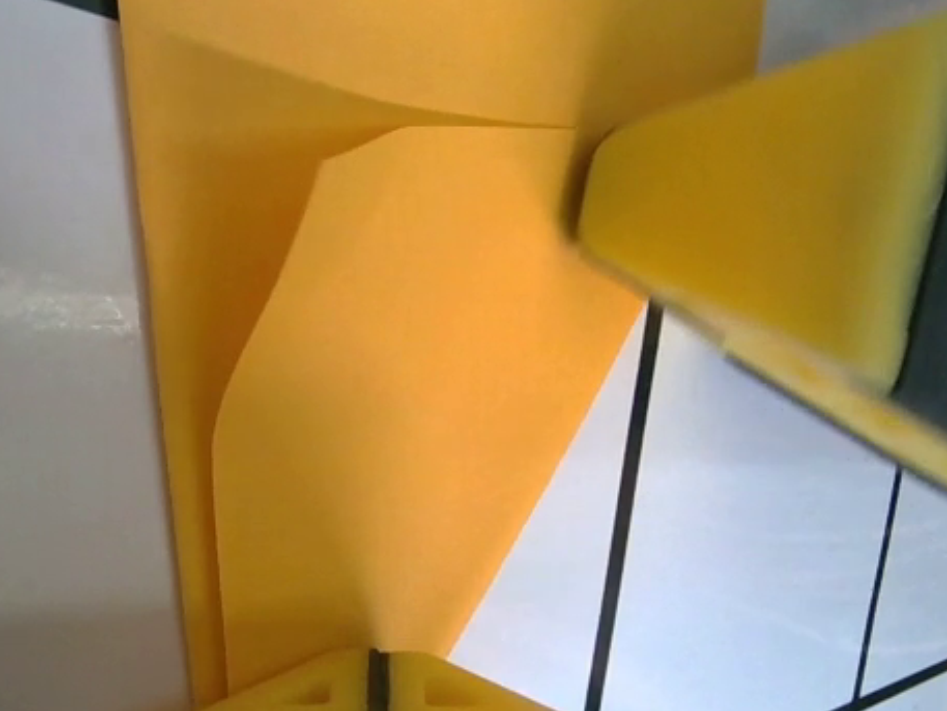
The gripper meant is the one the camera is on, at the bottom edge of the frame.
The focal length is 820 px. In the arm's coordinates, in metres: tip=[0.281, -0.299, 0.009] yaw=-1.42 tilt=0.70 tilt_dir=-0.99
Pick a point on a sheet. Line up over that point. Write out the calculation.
Sheet: pixel (409, 311)
Going straight down, the gripper lands at: (363, 685)
Error right in the image ~ 0.005 m
Error up in the image ~ 0.043 m
Image right, in the arm's axes = (cos(yaw), sin(yaw)) = (cos(-1.42), sin(-1.42)) = (0.150, -0.989)
Image up, in the arm's axes = (-sin(yaw), cos(yaw)) = (0.989, 0.150)
Move = error right * image right + error up * image up = 0.005 * (0.150, -0.989) + 0.043 * (0.989, 0.150) = (0.043, 0.002) m
Target = tip + move = (0.281, -0.299) + (0.043, 0.002) = (0.324, -0.297) m
Length of the move = sqrt(0.043**2 + 0.002**2) = 0.043 m
Already lined up (within 0.02 m)? 0.043 >= 0.02, so no
